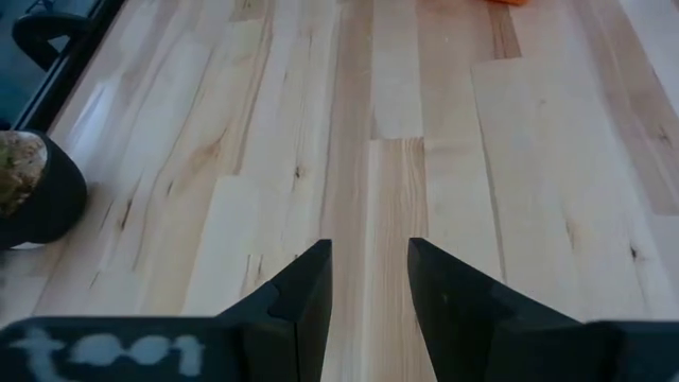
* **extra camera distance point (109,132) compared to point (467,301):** 28.8 cm
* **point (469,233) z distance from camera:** 23.2 cm
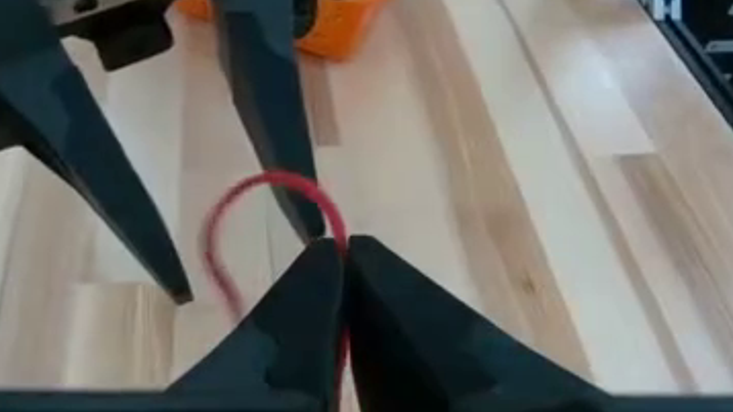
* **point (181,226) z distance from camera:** 31.8 cm
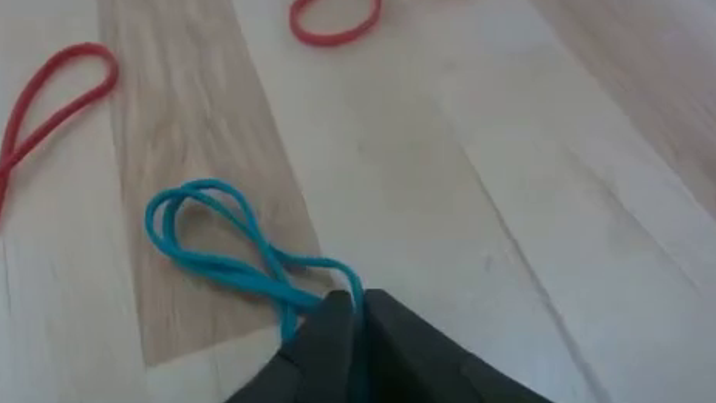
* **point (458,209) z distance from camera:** 11.0 cm
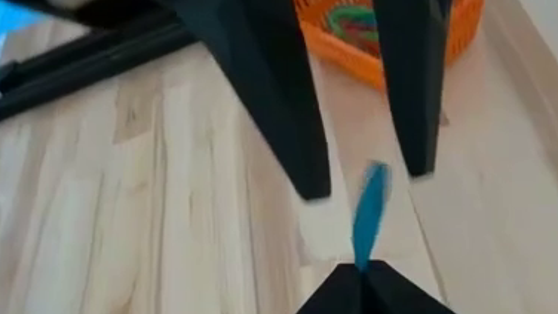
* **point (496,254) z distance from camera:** 28.3 cm
